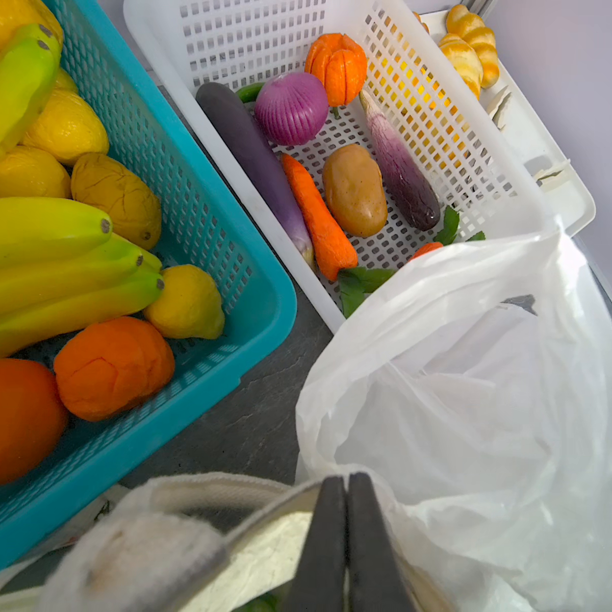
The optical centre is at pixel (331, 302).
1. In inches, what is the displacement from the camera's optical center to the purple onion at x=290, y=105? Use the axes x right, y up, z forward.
[-1.8, 6.9, 12.9]
